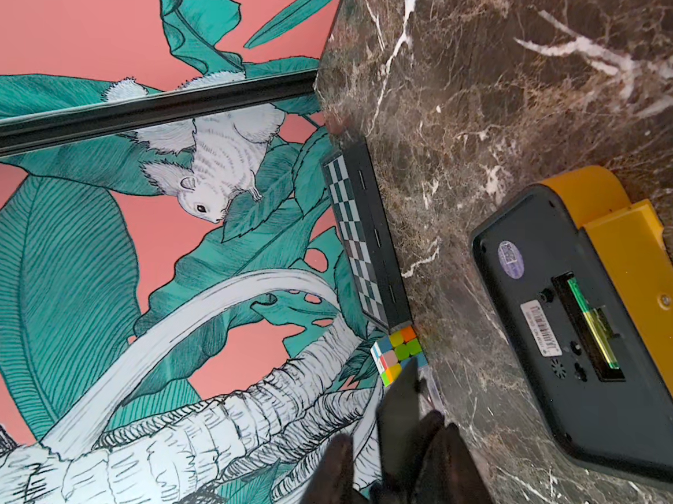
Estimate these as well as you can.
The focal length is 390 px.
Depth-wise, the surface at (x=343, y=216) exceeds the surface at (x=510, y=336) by 32.6 centimeters.
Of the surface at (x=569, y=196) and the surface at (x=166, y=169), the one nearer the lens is the surface at (x=569, y=196).
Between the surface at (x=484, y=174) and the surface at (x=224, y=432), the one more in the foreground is the surface at (x=484, y=174).
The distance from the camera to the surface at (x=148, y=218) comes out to 65.4 centimeters.
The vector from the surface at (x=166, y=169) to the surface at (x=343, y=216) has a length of 30.2 centimeters.
